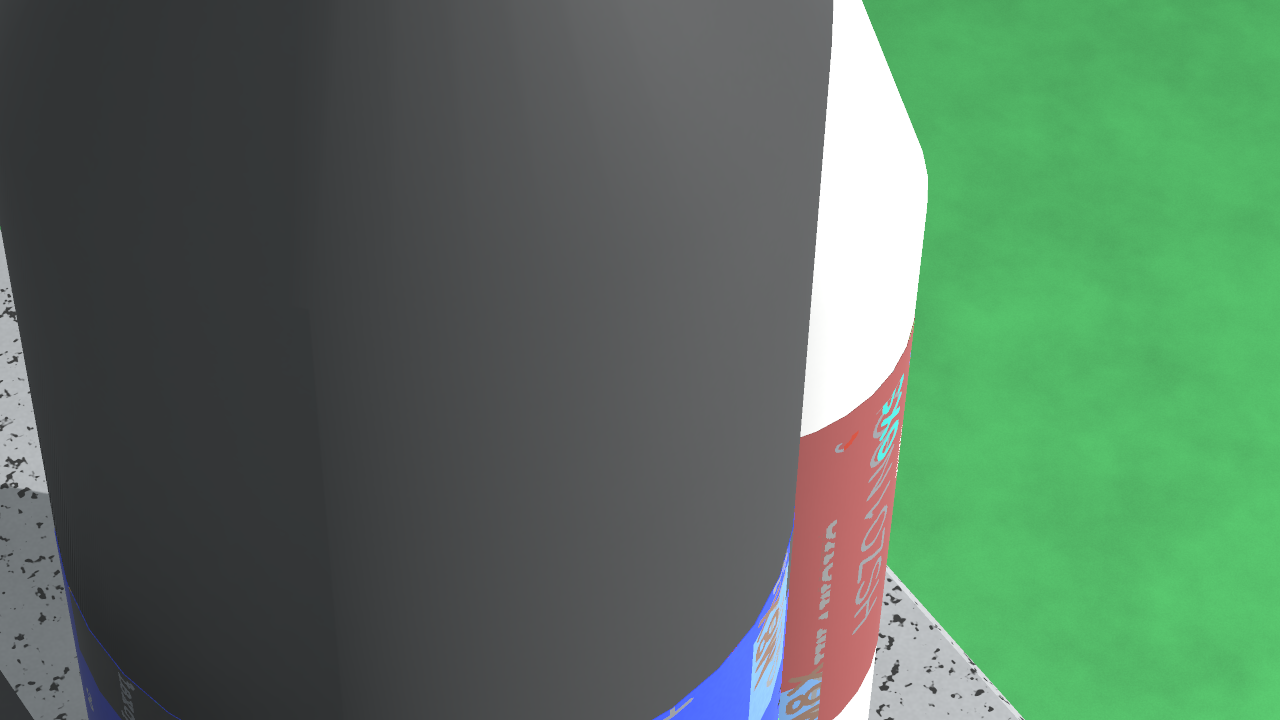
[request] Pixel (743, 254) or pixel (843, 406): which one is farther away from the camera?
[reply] Pixel (843, 406).
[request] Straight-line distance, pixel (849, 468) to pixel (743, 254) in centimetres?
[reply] 14.3 centimeters.
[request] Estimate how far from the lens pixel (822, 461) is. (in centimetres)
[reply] 46.7 centimeters.
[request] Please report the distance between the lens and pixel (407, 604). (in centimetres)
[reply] 34.9 centimeters.
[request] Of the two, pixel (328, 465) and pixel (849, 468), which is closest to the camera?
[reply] Pixel (328, 465).
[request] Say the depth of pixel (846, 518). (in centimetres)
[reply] 48.2 centimeters.
